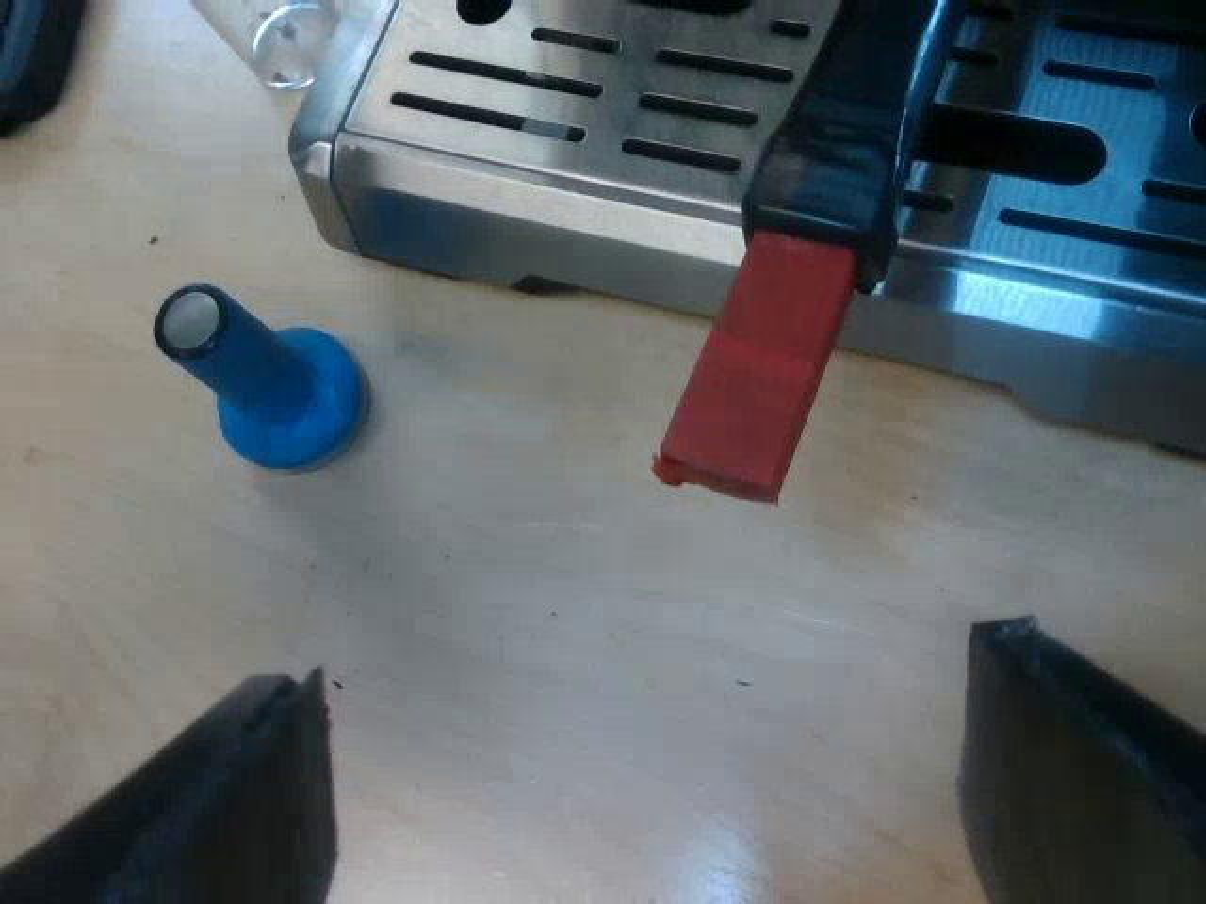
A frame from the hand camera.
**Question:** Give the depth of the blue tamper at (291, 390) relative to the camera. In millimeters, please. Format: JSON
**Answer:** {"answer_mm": 374}

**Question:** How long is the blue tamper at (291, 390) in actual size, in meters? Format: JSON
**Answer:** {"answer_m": 0.072}

